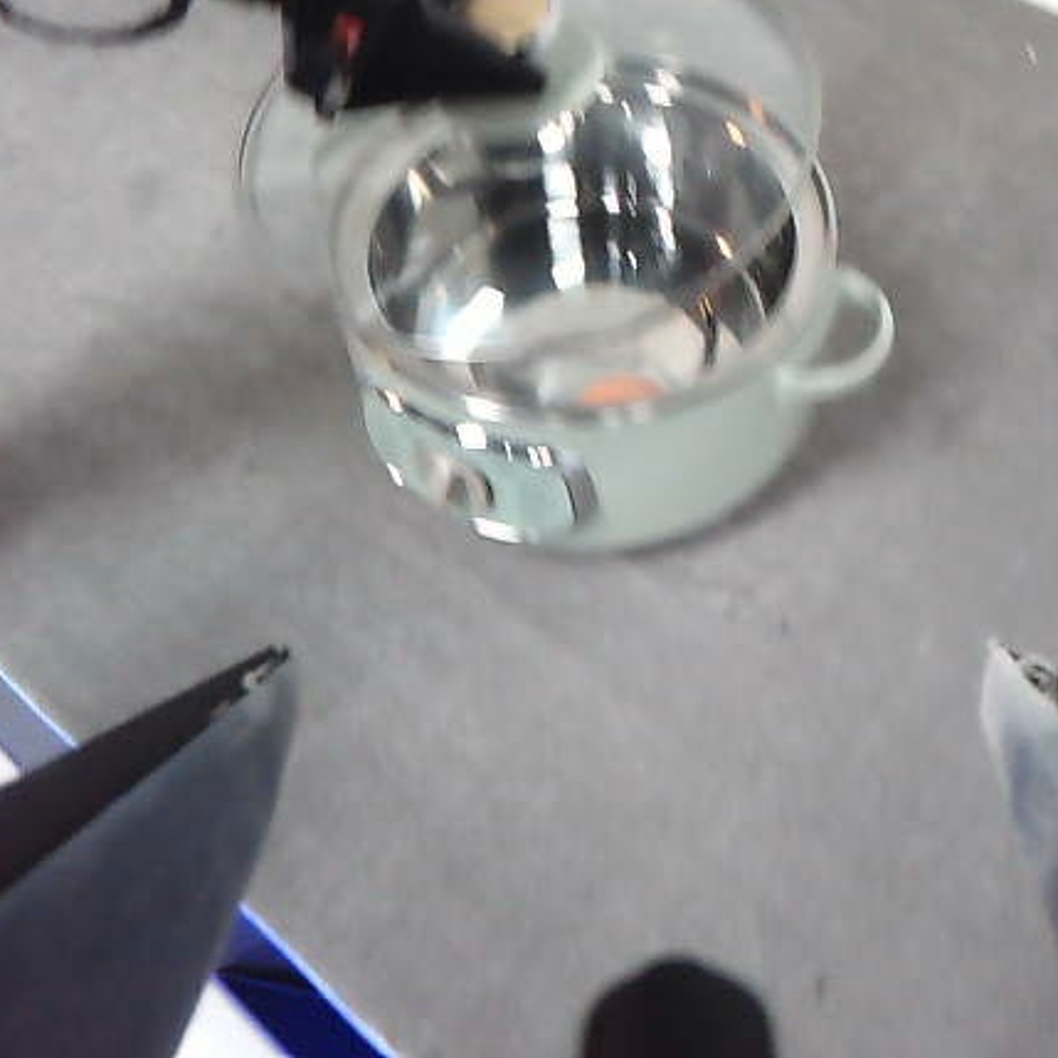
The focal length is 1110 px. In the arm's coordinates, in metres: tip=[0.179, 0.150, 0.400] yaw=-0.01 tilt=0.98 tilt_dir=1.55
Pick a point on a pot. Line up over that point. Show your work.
Pot: at (669, 455)
Where the gripper would land: below the picture
Offset right in the picture ~ 0.009 m
Offset up in the picture ~ 0.224 m
Picture right, in the arm's axes = (cos(yaw), sin(yaw)) = (cos(-0.01), sin(-0.01)) = (1.000, -0.010)
Picture up, in the arm's axes = (-sin(yaw), cos(yaw)) = (0.010, 1.000)
Move = offset right * picture right + offset up * picture up = 0.009 * (1.000, -0.010) + 0.224 * (0.010, 1.000) = (0.011, 0.224) m
Target = tip + move = (0.179, 0.150) + (0.011, 0.224) = (0.190, 0.374) m
Length of the move = sqrt(0.011**2 + 0.224**2) = 0.224 m
Already lined up (within 0.02 m)? 0.224 >= 0.02, so no
